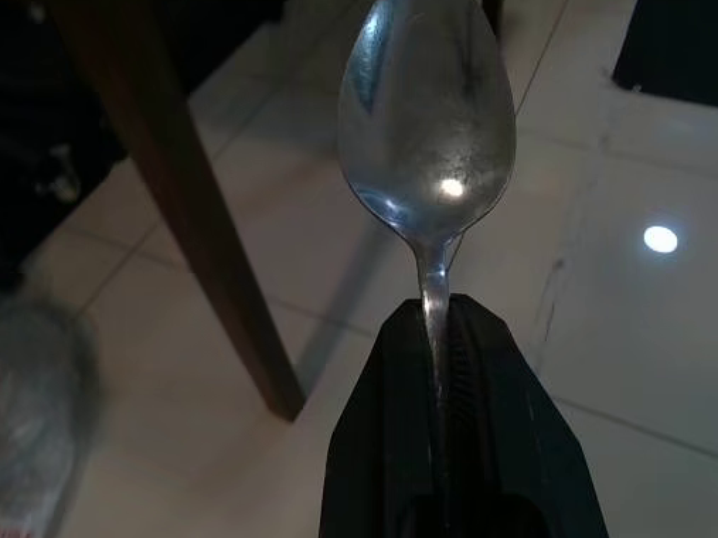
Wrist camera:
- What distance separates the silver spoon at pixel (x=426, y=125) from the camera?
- 11.6 cm
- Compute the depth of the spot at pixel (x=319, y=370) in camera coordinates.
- 86.9 cm
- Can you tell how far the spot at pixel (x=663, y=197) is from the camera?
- 101.4 cm
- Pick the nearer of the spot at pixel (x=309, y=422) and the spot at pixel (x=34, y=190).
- the spot at pixel (x=309, y=422)
